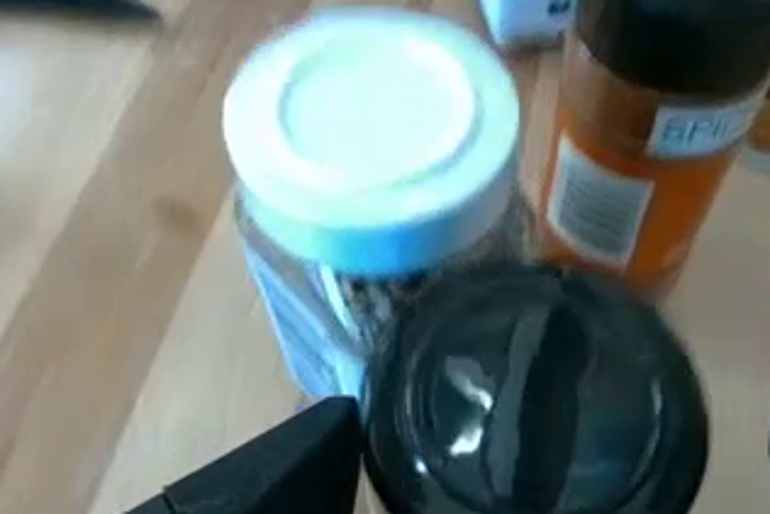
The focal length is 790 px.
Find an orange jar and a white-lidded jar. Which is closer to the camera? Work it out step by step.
Orange jar: at (649, 118), depth ≈ 16.2 cm
White-lidded jar: at (371, 127), depth ≈ 11.6 cm
Comparison: 11.6 < 16.2
Closer: white-lidded jar
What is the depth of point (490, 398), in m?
0.095
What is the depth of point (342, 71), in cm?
12.2
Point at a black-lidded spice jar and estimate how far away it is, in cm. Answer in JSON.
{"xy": [529, 434], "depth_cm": 9.2}
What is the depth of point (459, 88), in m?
0.121
